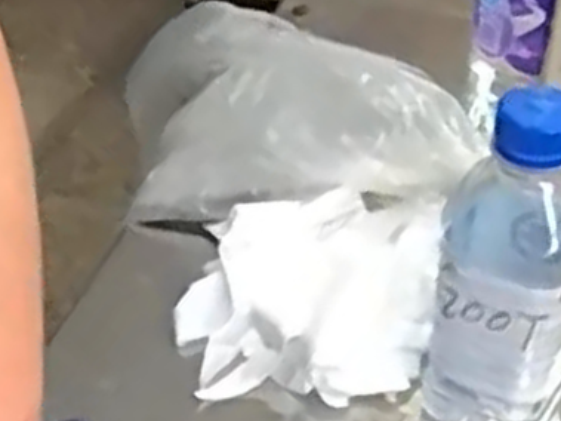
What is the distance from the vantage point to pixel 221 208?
62.2cm

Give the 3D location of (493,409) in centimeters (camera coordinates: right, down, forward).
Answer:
(9.1, 8.5, 49.7)

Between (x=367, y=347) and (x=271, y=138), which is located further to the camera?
(x=271, y=138)

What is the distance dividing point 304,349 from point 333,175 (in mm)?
104

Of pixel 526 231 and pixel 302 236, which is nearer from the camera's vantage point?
pixel 526 231

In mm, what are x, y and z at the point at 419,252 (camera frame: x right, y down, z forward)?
(69, 21, 583)

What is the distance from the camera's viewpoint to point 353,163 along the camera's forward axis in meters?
0.592

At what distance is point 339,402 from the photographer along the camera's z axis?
529 millimetres

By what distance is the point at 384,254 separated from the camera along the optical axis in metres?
0.585

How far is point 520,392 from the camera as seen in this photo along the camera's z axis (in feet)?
1.601

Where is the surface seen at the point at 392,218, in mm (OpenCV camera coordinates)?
(58, 4, 607)

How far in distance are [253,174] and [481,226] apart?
14.7 centimetres

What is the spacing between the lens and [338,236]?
596 mm

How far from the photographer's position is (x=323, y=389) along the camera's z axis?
1.715 feet

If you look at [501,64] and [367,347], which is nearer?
[367,347]

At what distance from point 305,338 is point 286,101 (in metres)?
0.139

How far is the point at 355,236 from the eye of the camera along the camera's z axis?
59.6 centimetres

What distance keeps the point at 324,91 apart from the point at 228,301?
12.1 centimetres

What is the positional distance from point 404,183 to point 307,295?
0.260ft

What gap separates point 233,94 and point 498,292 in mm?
254

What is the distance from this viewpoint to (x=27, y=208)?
319 mm
